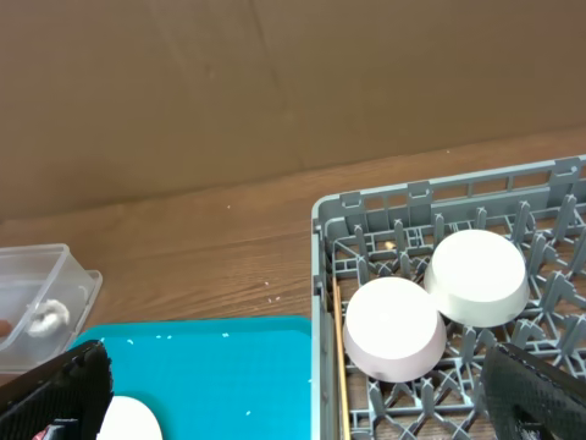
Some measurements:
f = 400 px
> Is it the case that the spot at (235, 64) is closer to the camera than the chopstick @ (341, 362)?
no
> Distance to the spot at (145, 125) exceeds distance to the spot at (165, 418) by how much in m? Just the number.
0.206
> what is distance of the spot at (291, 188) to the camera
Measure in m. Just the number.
0.758
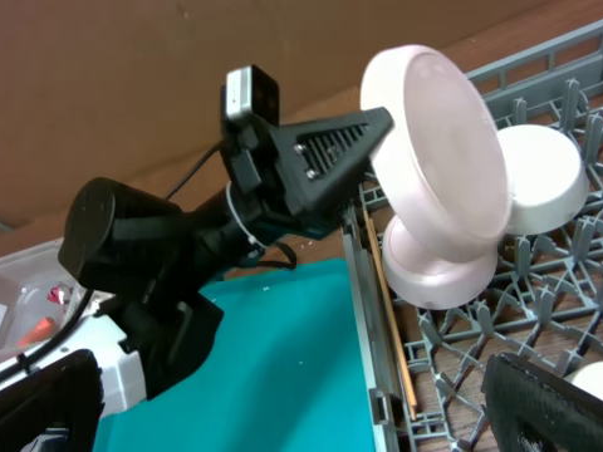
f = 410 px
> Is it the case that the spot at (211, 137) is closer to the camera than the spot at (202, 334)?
no
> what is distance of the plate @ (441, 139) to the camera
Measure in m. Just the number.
0.294
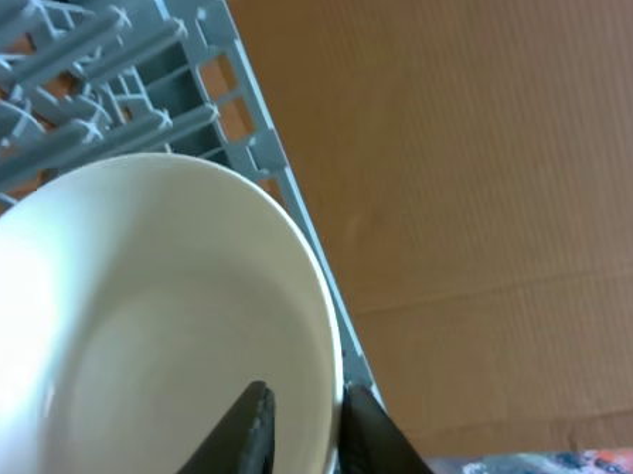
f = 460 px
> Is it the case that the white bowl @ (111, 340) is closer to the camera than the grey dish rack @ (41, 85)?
yes
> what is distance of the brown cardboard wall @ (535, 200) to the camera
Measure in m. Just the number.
0.453
